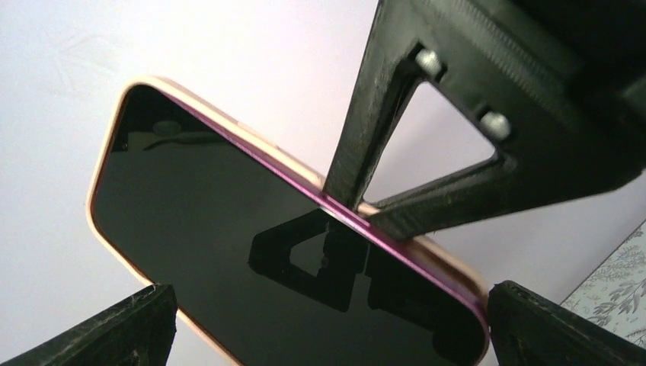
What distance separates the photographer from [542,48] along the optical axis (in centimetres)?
6.3

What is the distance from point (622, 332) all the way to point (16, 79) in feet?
2.478

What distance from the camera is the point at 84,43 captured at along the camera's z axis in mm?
367

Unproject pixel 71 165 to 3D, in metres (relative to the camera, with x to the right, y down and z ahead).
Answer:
(-0.291, -0.019, 0.377)

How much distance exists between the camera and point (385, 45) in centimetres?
7.9

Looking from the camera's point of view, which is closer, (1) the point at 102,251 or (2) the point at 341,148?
(2) the point at 341,148

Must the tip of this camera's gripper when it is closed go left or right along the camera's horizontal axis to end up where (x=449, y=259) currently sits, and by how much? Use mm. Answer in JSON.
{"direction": "right", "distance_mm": 37}

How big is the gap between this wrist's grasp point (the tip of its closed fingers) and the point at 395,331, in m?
0.023

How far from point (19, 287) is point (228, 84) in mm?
340

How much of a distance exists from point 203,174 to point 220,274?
3.6 cm

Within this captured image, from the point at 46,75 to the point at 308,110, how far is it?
0.971 feet

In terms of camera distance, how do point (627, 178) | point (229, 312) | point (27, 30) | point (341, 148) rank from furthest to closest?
1. point (27, 30)
2. point (229, 312)
3. point (341, 148)
4. point (627, 178)

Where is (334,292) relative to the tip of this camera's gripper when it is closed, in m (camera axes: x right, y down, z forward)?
(0.001, 0.000, 0.009)

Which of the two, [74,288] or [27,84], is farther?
[74,288]

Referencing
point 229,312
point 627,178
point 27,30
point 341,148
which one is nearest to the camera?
point 627,178

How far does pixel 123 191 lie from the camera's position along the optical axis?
0.129 meters

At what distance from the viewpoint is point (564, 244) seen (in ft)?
1.550

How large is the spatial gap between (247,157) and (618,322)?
51.7 centimetres

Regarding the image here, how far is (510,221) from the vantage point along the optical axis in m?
0.456

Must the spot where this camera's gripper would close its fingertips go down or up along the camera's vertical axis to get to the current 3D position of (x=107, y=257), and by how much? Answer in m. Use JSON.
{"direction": "down", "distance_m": 0.056}

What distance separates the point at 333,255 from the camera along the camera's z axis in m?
0.102

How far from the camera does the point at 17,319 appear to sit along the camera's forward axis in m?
0.385

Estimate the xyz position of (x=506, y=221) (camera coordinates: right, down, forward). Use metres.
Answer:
(0.253, 0.055, 0.455)

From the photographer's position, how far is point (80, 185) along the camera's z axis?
1.246 feet

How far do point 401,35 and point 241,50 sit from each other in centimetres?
35.8

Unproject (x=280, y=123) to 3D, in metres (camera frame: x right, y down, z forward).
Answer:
(-0.054, -0.071, 0.406)

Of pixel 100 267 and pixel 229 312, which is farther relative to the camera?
pixel 100 267
